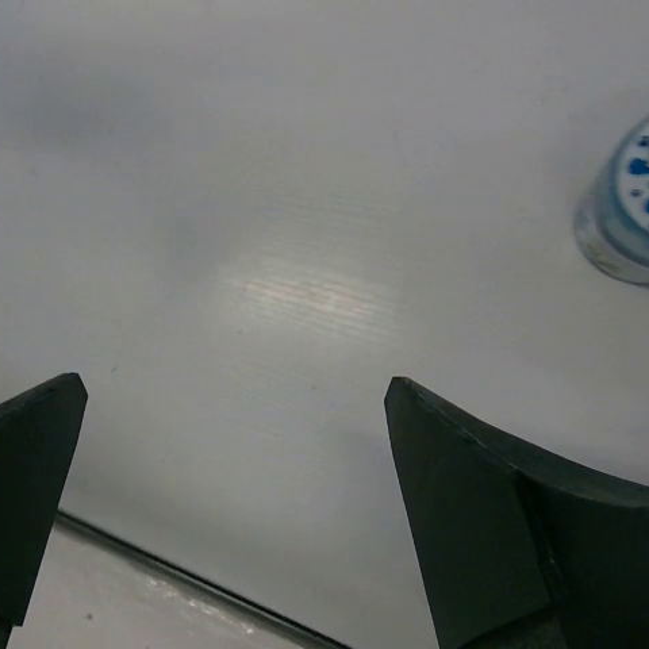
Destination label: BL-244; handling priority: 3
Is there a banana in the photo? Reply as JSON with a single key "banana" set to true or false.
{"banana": false}
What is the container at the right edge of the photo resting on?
It is resting on a pale, greyish-white surface.
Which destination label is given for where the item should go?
The destination label is BL-244.
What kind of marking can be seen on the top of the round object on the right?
Its white top has blue spots or blotches on it.
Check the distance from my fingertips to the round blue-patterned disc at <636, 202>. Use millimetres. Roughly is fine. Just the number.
183
